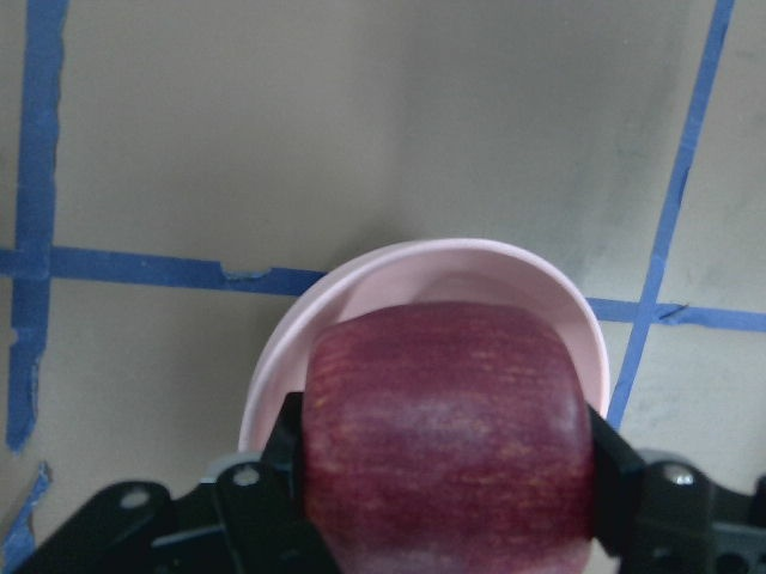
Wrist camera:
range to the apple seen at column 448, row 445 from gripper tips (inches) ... 1.5
